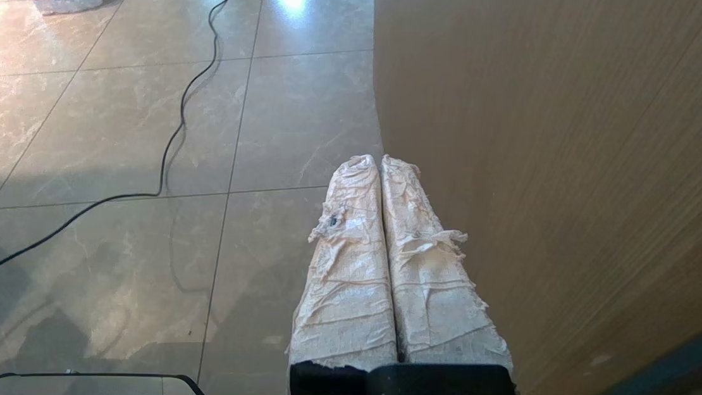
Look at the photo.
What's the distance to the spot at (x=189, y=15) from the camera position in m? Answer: 1.613 m
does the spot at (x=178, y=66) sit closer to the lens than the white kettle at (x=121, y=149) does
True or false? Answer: I can't find the white kettle in this picture.
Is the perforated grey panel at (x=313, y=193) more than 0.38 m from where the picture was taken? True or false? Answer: I can't answer that: there isn't a perforated grey panel in the photo.
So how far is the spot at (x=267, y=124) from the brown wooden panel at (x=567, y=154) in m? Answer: 1.020 m
